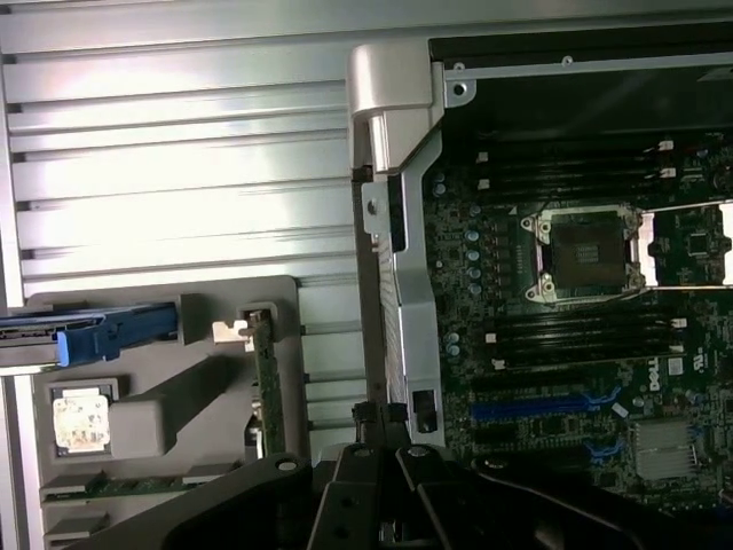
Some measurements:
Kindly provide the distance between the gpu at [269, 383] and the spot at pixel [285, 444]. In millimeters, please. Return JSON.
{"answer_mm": 71}
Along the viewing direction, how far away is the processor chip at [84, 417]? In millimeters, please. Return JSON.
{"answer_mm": 349}
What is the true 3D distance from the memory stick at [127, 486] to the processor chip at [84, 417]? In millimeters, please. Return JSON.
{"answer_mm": 64}
